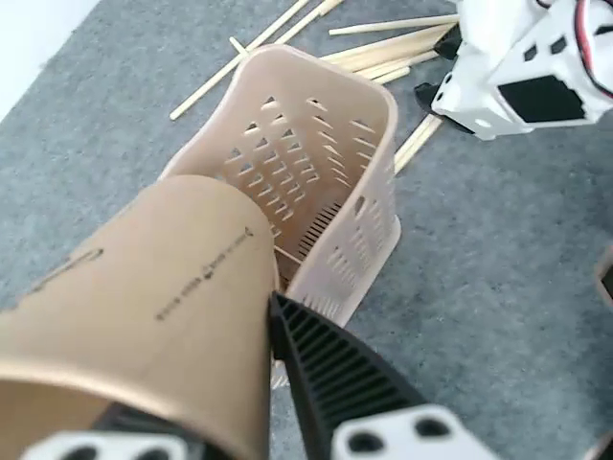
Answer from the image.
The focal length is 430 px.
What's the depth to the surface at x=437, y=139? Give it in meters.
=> 0.324 meters or so.
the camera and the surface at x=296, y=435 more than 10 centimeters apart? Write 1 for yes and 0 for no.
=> 1
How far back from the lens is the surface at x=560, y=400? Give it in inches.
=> Depth: 10.4 inches.
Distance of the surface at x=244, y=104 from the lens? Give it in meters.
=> It's roughly 0.208 meters from the lens.
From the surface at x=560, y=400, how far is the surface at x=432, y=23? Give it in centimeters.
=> Around 28.4 centimeters.
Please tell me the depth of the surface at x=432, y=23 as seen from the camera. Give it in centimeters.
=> It's roughly 34.3 centimeters from the lens.
